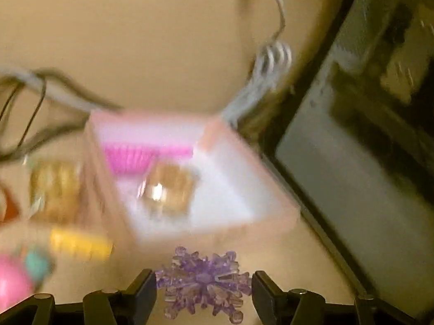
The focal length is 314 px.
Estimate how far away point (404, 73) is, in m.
0.294
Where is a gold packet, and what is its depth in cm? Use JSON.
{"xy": [55, 191], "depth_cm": 28.7}
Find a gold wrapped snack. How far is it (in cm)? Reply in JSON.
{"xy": [167, 189], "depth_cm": 34.4}
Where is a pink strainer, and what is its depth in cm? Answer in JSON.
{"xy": [144, 158], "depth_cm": 36.6}
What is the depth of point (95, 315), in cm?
8.5
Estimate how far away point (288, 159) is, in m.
0.460
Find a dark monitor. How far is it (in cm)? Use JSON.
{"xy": [408, 137], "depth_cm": 30.6}
